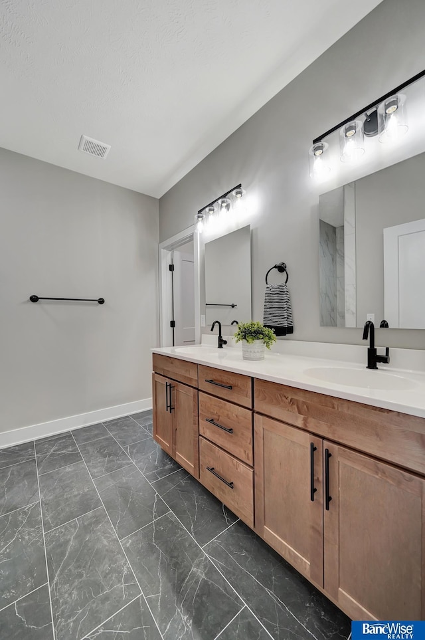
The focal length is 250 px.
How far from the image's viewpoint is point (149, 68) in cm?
154

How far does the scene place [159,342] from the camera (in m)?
3.24

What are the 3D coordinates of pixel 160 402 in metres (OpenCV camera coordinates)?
(-0.40, 0.63, 1.93)

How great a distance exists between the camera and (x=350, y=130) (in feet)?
4.13

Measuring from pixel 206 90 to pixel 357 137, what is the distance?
1.09 m

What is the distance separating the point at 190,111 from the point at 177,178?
0.86 metres

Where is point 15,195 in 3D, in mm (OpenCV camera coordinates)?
(-1775, -1120, 2279)

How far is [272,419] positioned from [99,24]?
2.14 meters

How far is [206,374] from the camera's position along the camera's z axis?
4.71 feet

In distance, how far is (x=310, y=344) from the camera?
4.87 ft

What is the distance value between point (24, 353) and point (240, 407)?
7.12 ft

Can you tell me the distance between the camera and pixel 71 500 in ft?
5.08

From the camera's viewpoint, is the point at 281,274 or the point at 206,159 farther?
the point at 206,159

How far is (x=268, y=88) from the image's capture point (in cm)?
167

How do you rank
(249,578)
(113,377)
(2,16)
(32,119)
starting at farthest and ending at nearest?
(113,377)
(32,119)
(2,16)
(249,578)

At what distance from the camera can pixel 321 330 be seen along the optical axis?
4.79 feet

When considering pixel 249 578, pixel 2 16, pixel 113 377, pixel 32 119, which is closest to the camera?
pixel 249 578

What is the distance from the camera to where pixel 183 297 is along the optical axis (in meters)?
3.34

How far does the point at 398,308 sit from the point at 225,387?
89cm

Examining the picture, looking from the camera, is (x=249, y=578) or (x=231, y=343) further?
(x=231, y=343)

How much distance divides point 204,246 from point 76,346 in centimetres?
166

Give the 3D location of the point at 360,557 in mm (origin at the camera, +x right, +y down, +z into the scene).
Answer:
(455, 730, 779)

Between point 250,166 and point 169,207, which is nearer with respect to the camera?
point 250,166
